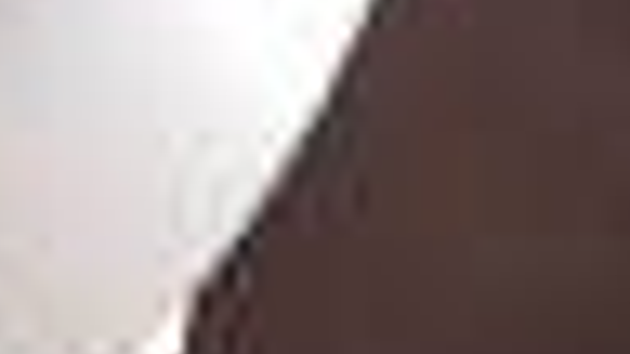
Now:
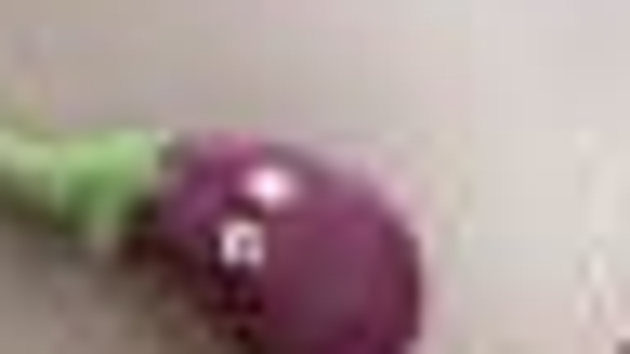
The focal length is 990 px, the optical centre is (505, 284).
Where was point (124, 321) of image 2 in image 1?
out of view
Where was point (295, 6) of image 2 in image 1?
out of view
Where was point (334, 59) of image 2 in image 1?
out of view
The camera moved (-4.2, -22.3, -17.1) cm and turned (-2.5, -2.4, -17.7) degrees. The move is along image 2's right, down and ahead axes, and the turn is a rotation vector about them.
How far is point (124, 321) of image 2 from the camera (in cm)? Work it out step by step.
Match in image 1: out of view, so can't triangulate
Estimated depth: about 43.1 cm
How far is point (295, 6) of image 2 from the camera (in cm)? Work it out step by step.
Match in image 1: out of view, so can't triangulate
Estimated depth: about 45.3 cm
